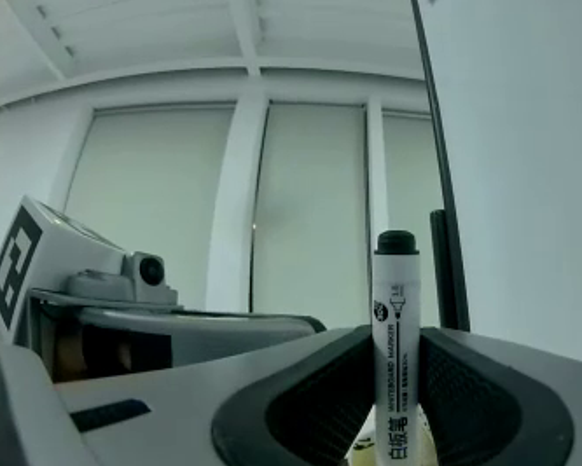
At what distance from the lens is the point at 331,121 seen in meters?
1.720

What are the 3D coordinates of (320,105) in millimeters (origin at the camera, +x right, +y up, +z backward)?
(165, 889, -1745)

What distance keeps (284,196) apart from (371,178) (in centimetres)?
57.5

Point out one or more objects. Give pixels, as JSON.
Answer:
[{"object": "marker", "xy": [395, 281]}]

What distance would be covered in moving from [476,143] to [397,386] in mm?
167

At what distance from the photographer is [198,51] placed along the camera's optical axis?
5.643ft

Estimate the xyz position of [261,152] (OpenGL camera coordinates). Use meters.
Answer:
(-0.216, 0.531, -1.806)

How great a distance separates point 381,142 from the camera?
1580 mm

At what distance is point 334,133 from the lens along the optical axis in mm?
1709

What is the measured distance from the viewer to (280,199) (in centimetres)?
175.8

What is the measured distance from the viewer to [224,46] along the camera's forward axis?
1.668 metres

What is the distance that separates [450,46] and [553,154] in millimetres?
170

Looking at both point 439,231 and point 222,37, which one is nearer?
point 439,231

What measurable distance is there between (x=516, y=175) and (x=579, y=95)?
61 mm

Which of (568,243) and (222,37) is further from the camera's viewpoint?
(222,37)

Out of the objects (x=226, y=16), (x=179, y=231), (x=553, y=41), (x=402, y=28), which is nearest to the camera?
(x=553, y=41)

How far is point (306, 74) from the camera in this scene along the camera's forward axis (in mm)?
1648

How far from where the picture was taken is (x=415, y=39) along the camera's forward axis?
1268 millimetres
